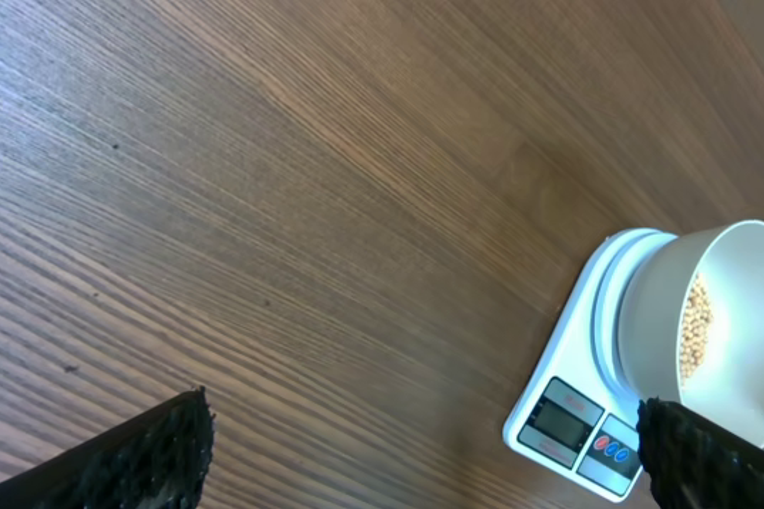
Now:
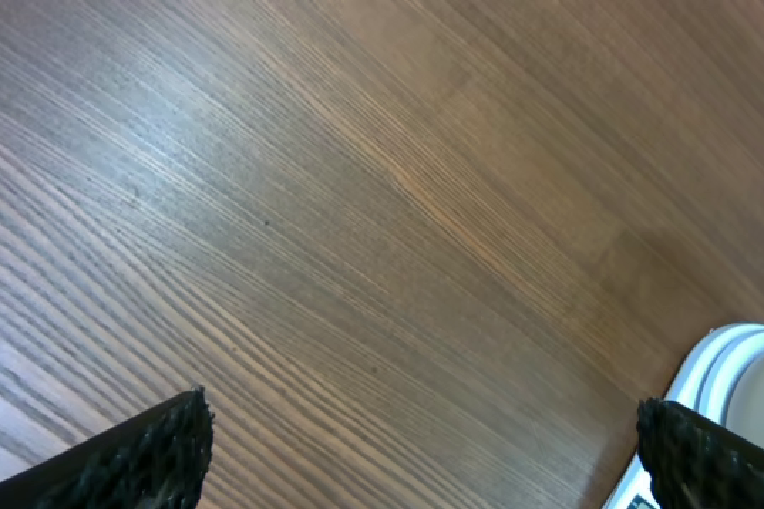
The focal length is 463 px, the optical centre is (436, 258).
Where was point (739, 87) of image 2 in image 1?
out of view
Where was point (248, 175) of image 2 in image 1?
[82, 89]
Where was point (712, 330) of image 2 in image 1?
[607, 237]
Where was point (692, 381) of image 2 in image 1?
[589, 288]
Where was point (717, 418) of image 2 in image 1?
[612, 318]
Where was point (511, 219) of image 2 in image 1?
[405, 134]
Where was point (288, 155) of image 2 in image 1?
[132, 64]
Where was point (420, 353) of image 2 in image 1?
[317, 281]
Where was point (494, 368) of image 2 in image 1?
[397, 291]
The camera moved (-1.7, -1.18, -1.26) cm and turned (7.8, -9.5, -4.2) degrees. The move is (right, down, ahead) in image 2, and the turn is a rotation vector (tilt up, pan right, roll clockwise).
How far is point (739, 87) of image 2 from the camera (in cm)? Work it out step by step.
Match in image 1: out of view, so can't triangulate
Depth ≈ 41.3 cm
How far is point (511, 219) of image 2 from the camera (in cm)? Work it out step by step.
Match in image 1: (405, 134)
Lens distortion: small
Without the rotation = (405, 134) rotated by (-7.8, 9.5, 4.2) degrees = (489, 200)
Disparity in x = 489 − 511 = -22 px
Pixels from centre = 489 − 436 = 53 px
Depth = (focal length × move right − pixels from centre × move ahead) / disparity = (463 × (-1.7) − 53 × (-1.26)) / (-22) = (-787.1 − (-66.78)) / (-22) = -720.32 / (-22) = 32.7 cm
